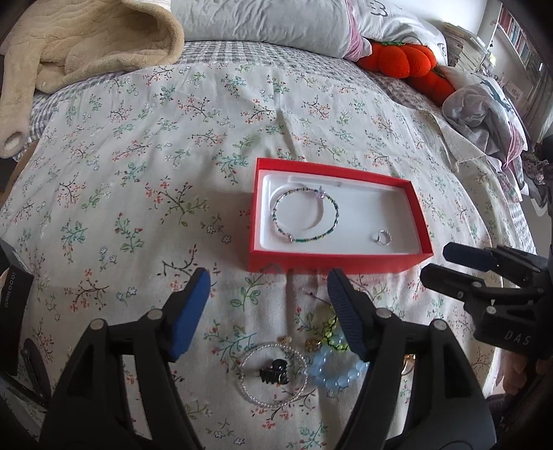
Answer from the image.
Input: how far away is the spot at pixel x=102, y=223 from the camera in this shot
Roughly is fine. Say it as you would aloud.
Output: Nineteen centimetres.
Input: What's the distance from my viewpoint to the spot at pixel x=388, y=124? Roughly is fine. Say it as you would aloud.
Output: Thirty-seven centimetres.
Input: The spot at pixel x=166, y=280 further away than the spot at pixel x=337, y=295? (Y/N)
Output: Y.
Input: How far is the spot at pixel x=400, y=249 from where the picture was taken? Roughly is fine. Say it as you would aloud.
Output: Eighteen centimetres.
